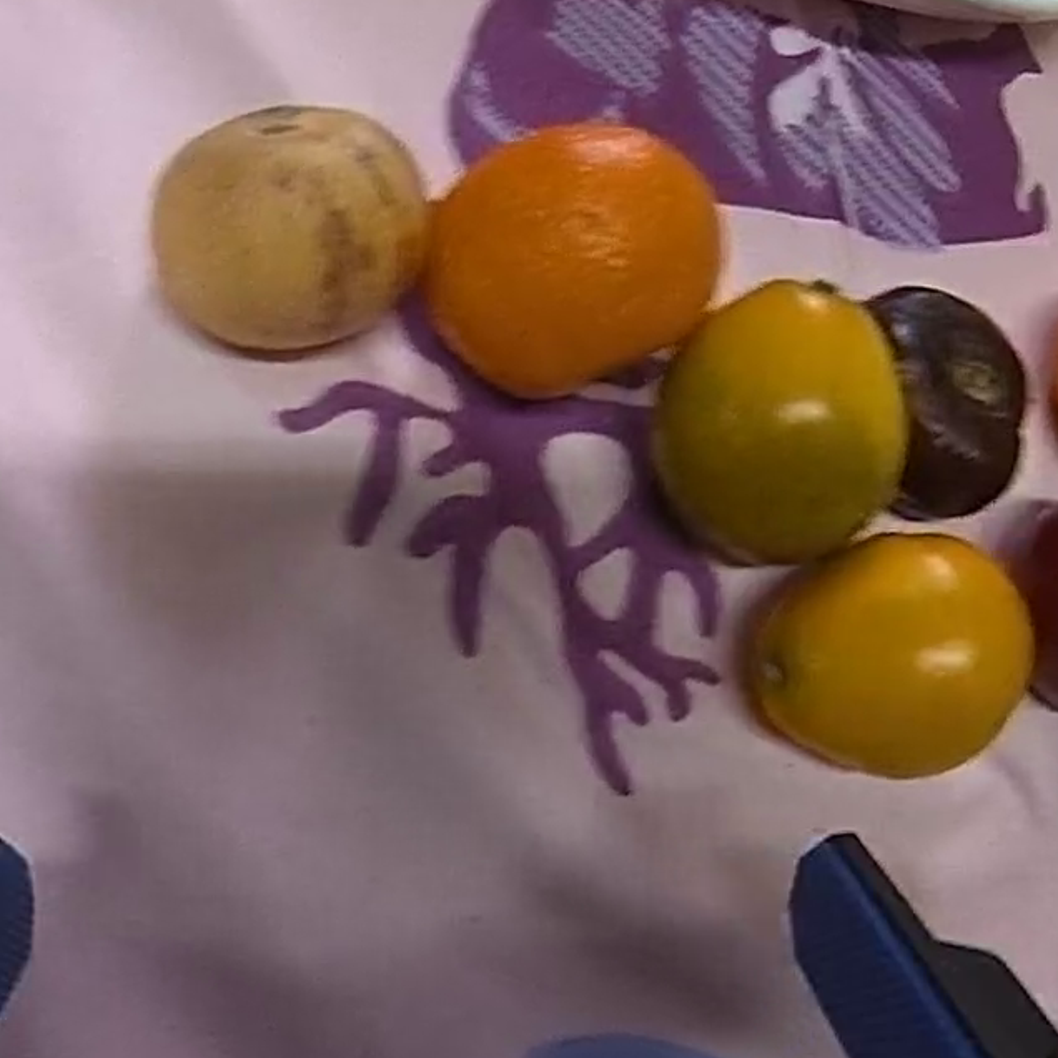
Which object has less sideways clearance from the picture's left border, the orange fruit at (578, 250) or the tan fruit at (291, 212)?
The tan fruit
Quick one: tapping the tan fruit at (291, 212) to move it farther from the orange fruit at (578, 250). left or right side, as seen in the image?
Right
